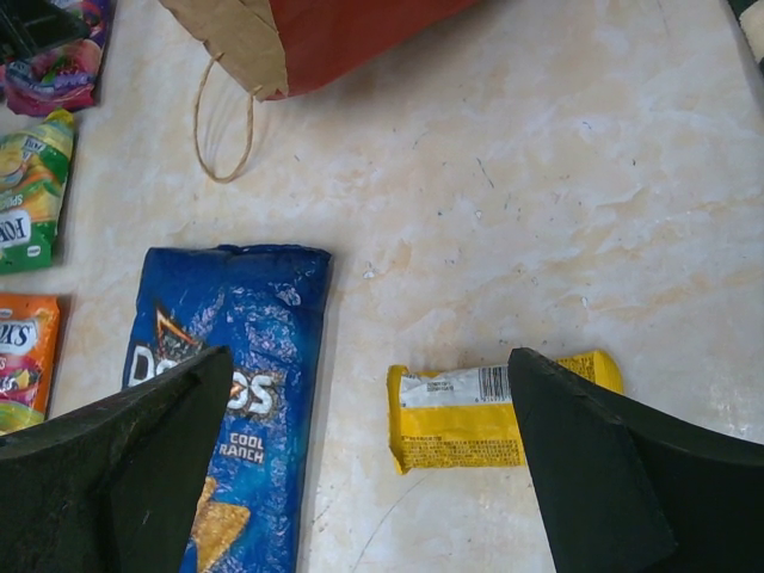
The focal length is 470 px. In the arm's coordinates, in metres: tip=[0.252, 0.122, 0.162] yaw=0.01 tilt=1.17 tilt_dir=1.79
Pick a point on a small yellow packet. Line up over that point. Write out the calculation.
Small yellow packet: at (451, 418)
Spot straight below the gripper: (470, 378)
Error right in the image ≈ -0.011 m
Error up in the image ≈ -0.022 m
Image right, in the arm's axes = (cos(yaw), sin(yaw)) = (cos(0.01), sin(0.01)) = (1.000, 0.010)
Image up, in the arm's axes = (-sin(yaw), cos(yaw)) = (-0.010, 1.000)
Move = error right × image right + error up × image up = -0.011 × (1.000, 0.010) + (-0.022) × (-0.010, 1.000) = (-0.011, -0.022) m
Goal = tip + move = (0.252, 0.122) + (-0.011, -0.022) = (0.241, 0.100) m
Length of the move = √((-0.011)² + (-0.022)²) = 0.025 m
Lined up before the move (within 0.02 m)? 0.025 ≥ 0.02, so no
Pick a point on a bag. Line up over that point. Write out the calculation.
Bag: at (253, 301)
Spot straight below the gripper: (470, 378)
Error right in the image ≈ -0.142 m
Error up in the image ≈ 0.053 m
Image right, in the arm's axes = (cos(yaw), sin(yaw)) = (cos(0.01), sin(0.01)) = (1.000, 0.010)
Image up, in the arm's axes = (-sin(yaw), cos(yaw)) = (-0.010, 1.000)
Move = error right × image right + error up × image up = -0.142 × (1.000, 0.010) + 0.053 × (-0.010, 1.000) = (-0.143, 0.052) m
Goal = tip + move = (0.252, 0.122) + (-0.143, 0.052) = (0.109, 0.174) m
Length of the move = √((-0.143)² + 0.052²) = 0.152 m
Lined up before the move (within 0.02 m)? 0.152 ≥ 0.02, so no
